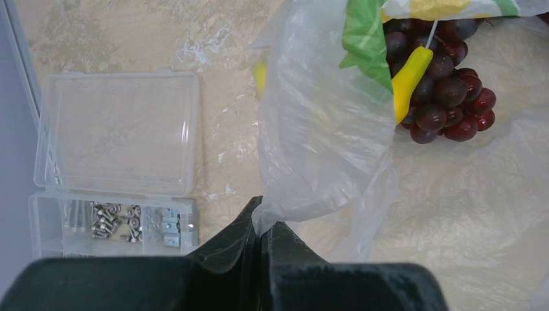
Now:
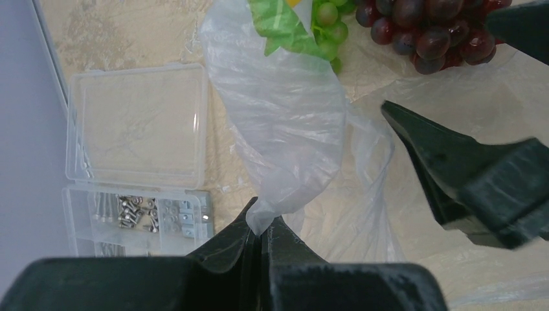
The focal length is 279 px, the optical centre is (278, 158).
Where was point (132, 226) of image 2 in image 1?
[107, 236]
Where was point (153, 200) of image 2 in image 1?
[133, 208]
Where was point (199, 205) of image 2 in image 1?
[186, 213]
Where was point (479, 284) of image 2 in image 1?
[449, 283]
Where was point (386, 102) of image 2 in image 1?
moved
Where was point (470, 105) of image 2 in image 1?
hidden
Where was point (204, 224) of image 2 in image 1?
[189, 233]
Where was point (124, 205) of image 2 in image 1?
[100, 213]
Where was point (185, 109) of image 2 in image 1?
[173, 116]
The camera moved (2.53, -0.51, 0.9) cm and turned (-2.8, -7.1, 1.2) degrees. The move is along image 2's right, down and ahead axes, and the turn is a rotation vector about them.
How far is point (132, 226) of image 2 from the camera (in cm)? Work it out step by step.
In image 1: (107, 236)
Lens distortion: small
Corrected for the turn = (107, 236) rotated by (2.8, 7.1, -1.2) degrees = (154, 220)
Shift in x = 154 - 132 = 22 px
Pixels from centre = 154 - 278 = -124 px
Depth = (focal length × move right - pixels from centre × move ahead) / shift = (279 × 2.53 - (-124) × 0.9) / 22 = (705.87 - (-111.6)) / 22 = 817.47 / 22 = 37.2 cm
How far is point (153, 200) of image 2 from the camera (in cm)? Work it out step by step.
In image 1: (133, 208)
Lens distortion: small
Corrected for the turn = (133, 208) rotated by (2.8, 7.1, -1.2) degrees = (176, 194)
Shift in x = 176 - 153 = 23 px
Pixels from centre = 176 - 278 = -102 px
Depth = (focal length × move right - pixels from centre × move ahead) / shift = (279 × 2.53 - (-102) × 0.9) / 23 = (705.87 - (-91.8)) / 23 = 797.67 / 23 = 34.7 cm
